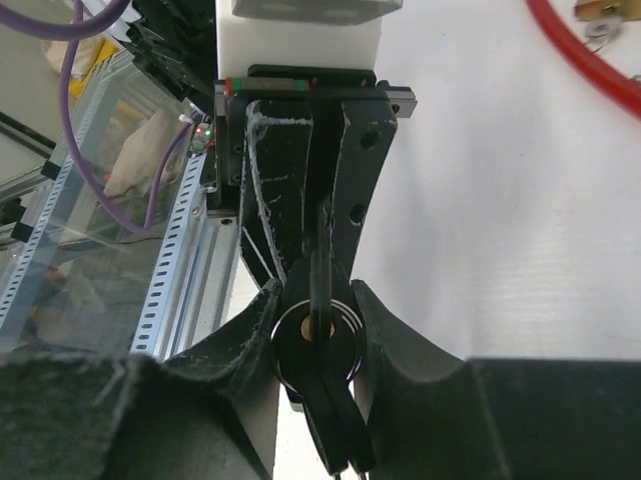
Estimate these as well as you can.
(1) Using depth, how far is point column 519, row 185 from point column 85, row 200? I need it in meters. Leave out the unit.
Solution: 0.631
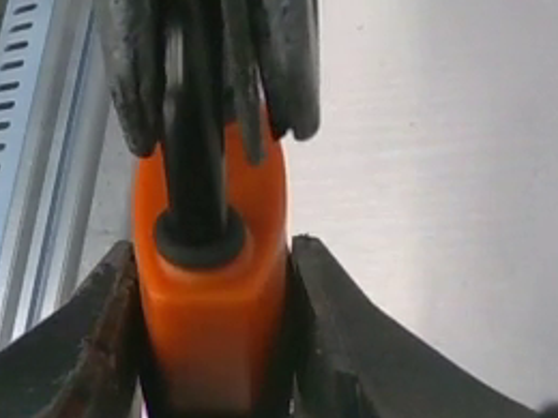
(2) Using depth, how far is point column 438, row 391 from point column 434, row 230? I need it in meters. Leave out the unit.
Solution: 0.206
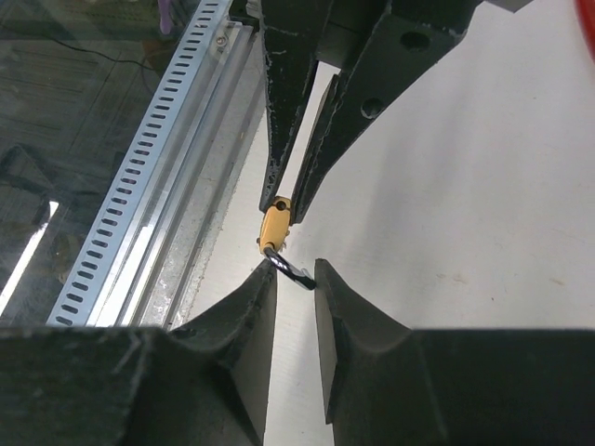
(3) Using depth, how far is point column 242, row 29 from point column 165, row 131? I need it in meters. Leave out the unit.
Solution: 0.143
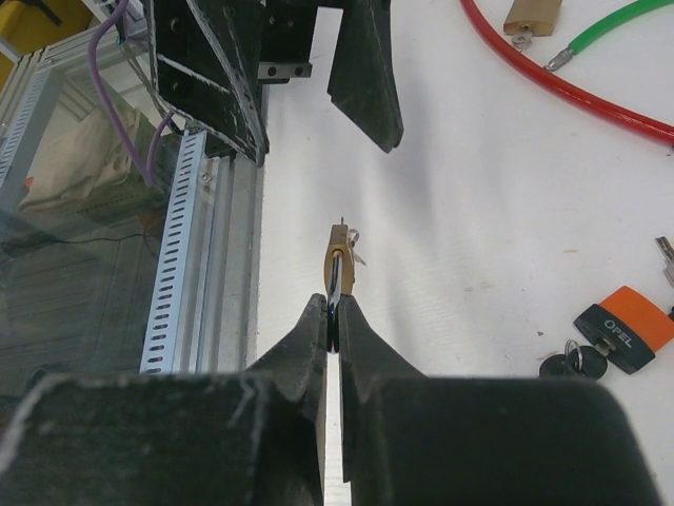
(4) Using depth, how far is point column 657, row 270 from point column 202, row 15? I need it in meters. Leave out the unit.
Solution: 0.329
